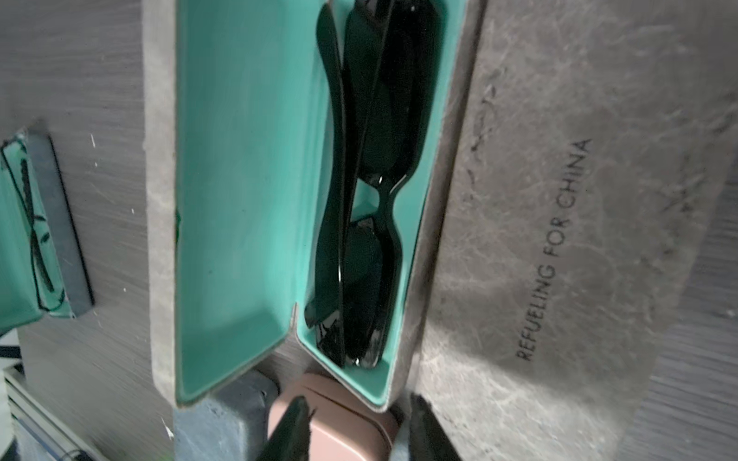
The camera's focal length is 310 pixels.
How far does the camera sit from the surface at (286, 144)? 5.7 in
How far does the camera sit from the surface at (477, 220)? 4.1 in
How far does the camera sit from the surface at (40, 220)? 11.3 in
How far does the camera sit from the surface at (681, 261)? 3.1 in
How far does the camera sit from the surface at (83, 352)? 13.7 in
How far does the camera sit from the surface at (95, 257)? 11.8 in
